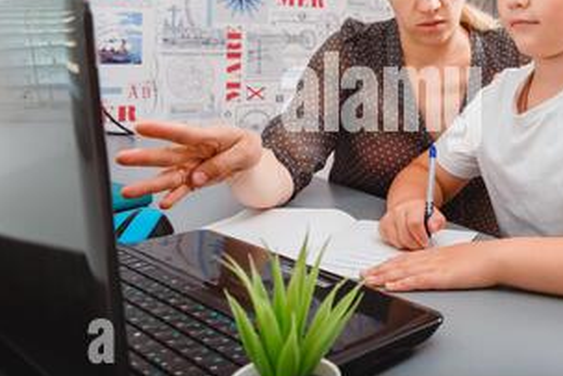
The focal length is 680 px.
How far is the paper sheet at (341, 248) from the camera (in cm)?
77.3
